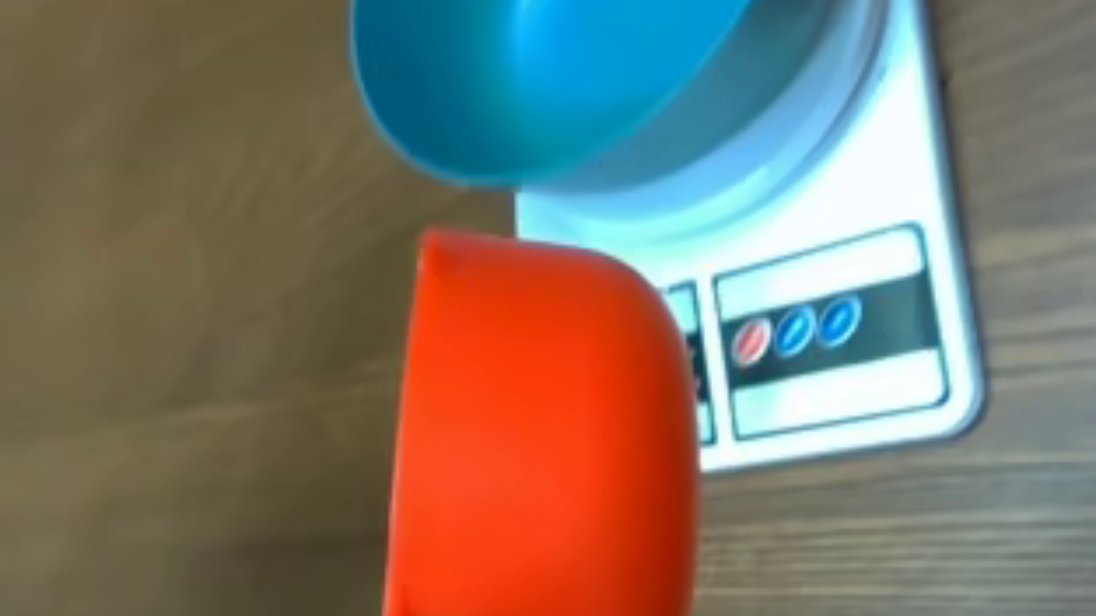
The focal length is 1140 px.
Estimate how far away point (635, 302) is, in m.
0.112
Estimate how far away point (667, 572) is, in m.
0.101
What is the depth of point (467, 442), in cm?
9.9
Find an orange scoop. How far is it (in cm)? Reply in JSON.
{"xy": [544, 453], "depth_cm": 9.9}
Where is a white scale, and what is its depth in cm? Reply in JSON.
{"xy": [796, 239], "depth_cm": 35.7}
